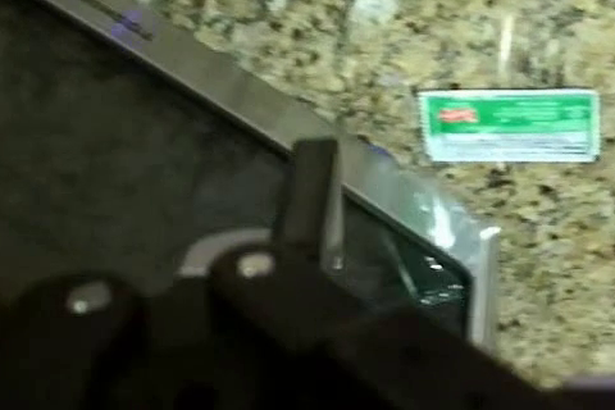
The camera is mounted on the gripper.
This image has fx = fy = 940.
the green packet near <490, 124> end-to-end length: 9 cm.
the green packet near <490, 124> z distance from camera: 50 cm.
